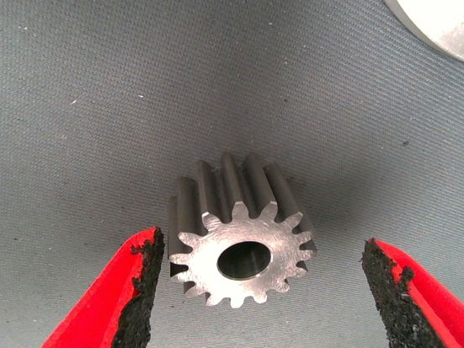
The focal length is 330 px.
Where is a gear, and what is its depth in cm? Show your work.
Location: (240, 230)
Edge pixels: (169, 230), (312, 230)
Size in the image = 312 - 169 = 143 px
True size ~ 3.9 cm
Depth = focal length * true size / size in the image = 330 * 3.9 / 143 = 9.0 cm
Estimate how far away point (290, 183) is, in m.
0.11
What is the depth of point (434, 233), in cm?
13.7
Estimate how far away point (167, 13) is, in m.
0.08
